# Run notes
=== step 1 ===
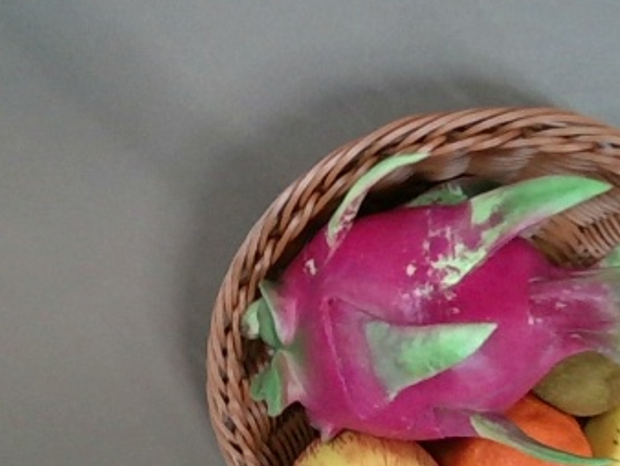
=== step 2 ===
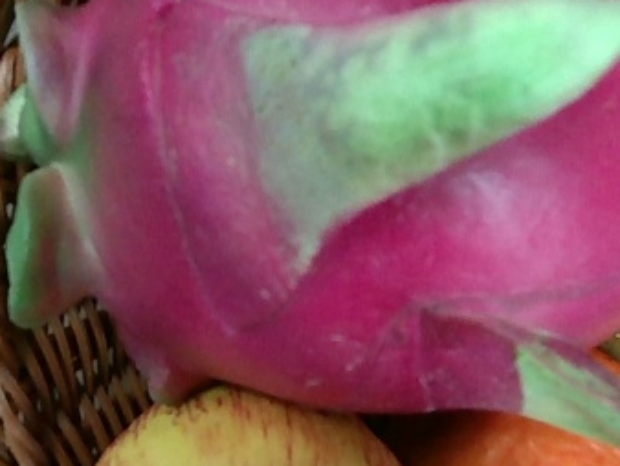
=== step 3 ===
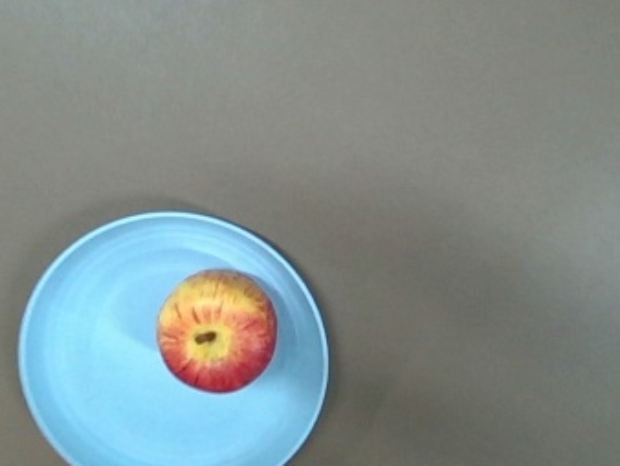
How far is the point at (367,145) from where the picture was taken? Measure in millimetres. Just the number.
458
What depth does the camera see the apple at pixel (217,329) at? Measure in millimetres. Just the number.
409
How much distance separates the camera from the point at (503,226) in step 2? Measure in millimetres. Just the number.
90
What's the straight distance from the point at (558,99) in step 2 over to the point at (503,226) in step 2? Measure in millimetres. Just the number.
21
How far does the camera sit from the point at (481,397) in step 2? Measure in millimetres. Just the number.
109
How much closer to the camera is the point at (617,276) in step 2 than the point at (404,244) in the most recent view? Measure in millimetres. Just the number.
369
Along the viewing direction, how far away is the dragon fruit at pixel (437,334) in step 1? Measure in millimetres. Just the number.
238
